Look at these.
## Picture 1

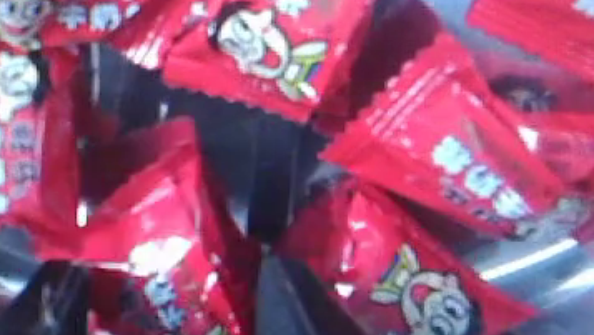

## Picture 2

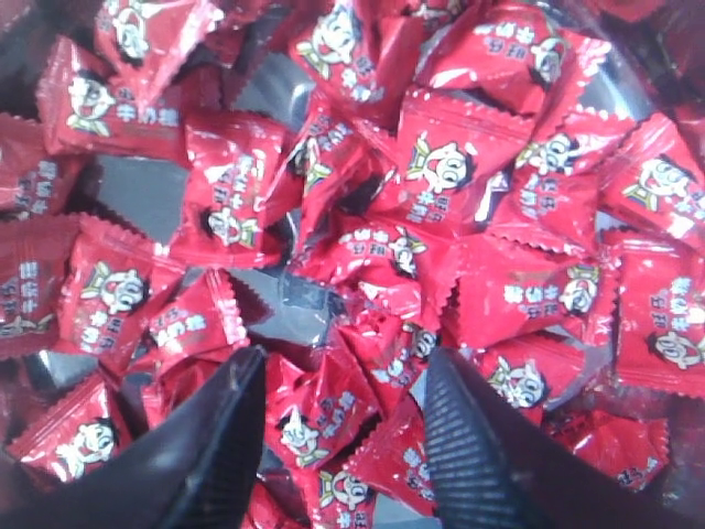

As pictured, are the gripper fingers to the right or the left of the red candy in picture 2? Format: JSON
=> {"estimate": "right"}
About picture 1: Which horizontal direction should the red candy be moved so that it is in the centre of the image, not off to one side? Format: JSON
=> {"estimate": "left"}
